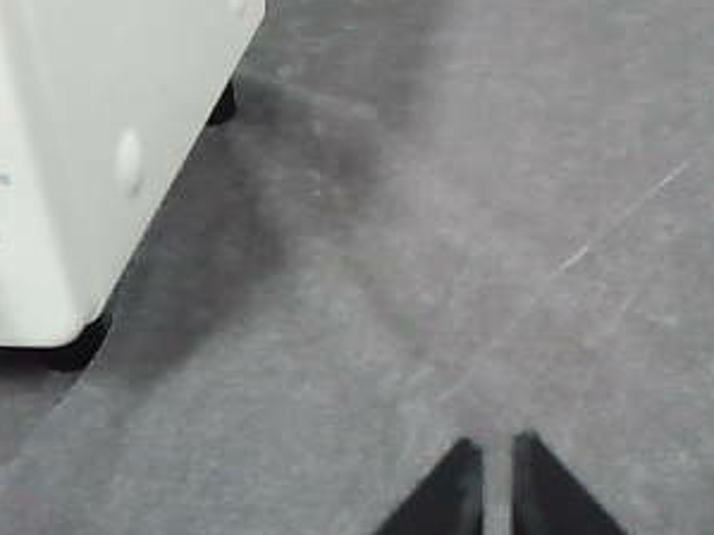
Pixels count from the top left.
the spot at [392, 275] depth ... 34.1 centimetres.
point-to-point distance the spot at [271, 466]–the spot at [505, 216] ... 12.9 centimetres.
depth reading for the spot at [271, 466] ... 28.2 centimetres.
